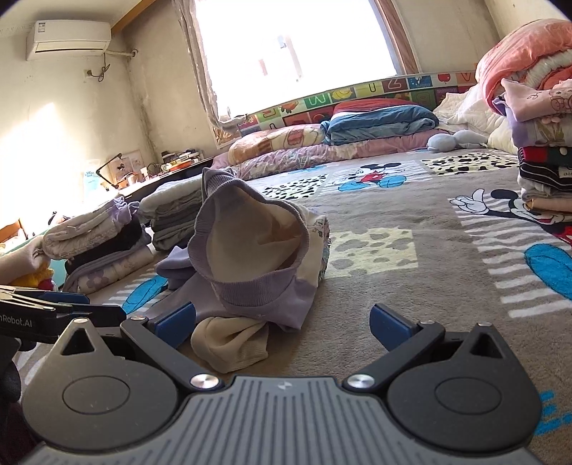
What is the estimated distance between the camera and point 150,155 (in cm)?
214.1

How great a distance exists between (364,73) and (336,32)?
14.45 inches

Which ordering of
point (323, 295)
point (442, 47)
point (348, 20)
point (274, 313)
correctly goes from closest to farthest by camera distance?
point (274, 313) < point (323, 295) < point (442, 47) < point (348, 20)

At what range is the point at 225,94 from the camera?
165.2cm

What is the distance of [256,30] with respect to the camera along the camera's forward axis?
1.50 meters

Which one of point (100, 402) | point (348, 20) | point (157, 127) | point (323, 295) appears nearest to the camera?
point (100, 402)

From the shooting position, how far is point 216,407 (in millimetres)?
47

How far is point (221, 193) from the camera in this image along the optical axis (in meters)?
0.22

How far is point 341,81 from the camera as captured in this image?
152.8cm

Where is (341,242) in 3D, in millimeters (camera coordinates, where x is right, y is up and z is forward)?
(86, -2, 390)

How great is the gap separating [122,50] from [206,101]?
1338mm

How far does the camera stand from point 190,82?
177.6 cm

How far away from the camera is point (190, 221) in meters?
0.59

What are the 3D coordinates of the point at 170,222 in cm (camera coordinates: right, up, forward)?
(-26.7, 4.5, 59.4)

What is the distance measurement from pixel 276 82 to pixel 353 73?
53.6cm

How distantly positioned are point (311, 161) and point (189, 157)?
1072 millimetres

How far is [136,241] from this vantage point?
21.59 inches

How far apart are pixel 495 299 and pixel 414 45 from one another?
176.2 centimetres

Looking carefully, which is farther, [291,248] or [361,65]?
[361,65]

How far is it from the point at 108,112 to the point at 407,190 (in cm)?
231.9

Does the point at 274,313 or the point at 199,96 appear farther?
the point at 199,96

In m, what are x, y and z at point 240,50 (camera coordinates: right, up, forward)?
(-0.315, 1.406, 1.589)

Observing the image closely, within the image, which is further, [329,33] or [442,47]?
[329,33]
